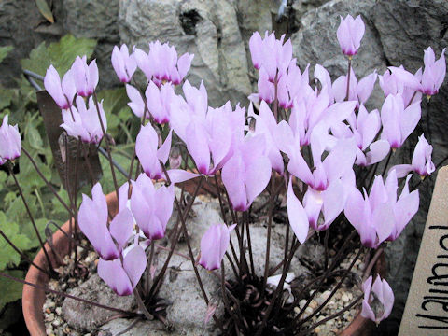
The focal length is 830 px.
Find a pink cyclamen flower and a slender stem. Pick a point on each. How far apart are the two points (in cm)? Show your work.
Pink cyclamen flower: pixel (205, 128), depth: about 45.3 cm
Slender stem: pixel (189, 245), depth: about 49.7 cm
Offset across the image: about 7.0 cm
Depth offset = 49.7 - 45.3 = 4.4 cm
Distance = sqrt(offset across the image^2 + depth offset^2) = sqrt(7.0^2 + 4.4^2) = 8.3 cm
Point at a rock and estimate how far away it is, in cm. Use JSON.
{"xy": [89, 311], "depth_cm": 57.5}
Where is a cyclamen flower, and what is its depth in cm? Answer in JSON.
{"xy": [321, 185], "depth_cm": 44.1}
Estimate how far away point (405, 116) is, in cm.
51.1
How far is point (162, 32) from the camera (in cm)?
85.4
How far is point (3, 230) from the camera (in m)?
0.668
